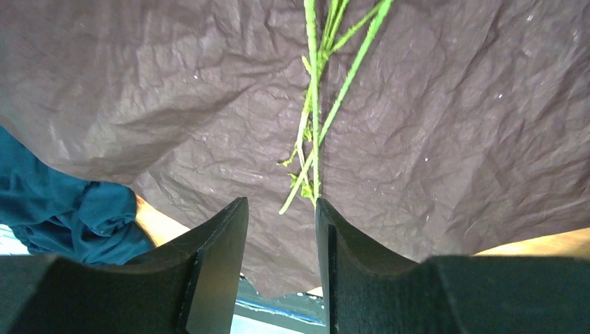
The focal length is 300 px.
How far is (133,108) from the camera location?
0.259m

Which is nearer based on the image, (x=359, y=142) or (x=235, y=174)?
(x=359, y=142)

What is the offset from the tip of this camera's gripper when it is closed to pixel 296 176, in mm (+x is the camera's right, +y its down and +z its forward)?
(10, -8, 154)

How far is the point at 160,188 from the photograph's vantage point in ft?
1.170

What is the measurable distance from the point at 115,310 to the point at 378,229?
0.991ft

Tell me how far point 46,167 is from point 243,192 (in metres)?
0.238

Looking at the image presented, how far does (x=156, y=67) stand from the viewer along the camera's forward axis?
9.32 inches

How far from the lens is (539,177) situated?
24.0cm

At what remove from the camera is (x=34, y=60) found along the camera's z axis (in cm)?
25.6

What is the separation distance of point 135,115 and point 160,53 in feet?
0.215

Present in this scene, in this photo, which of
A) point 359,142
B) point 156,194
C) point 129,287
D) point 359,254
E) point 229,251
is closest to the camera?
point 129,287

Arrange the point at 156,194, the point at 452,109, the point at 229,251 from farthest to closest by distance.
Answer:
1. the point at 156,194
2. the point at 452,109
3. the point at 229,251

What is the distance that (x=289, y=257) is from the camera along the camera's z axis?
383mm

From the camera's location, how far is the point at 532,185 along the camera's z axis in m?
0.246

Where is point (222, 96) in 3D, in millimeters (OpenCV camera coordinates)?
(-60, -59, 257)

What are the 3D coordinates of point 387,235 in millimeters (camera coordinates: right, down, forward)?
(103, 76, 320)

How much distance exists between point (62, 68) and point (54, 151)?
0.088 m

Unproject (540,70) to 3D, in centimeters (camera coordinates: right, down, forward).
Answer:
(16.3, -6.2, 19.5)

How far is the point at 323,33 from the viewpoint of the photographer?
0.691 feet

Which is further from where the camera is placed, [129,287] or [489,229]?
[489,229]

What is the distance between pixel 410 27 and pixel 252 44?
0.111 metres

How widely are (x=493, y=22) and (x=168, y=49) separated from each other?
8.85 inches

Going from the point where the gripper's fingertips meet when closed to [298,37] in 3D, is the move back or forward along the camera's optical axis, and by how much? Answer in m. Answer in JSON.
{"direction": "forward", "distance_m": 0.068}

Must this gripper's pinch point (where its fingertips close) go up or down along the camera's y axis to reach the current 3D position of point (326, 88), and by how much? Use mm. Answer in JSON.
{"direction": "up", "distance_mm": 81}

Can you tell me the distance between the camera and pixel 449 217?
0.940 ft

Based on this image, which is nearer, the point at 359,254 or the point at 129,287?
the point at 129,287

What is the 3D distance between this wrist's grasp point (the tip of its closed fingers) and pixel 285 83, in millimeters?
129
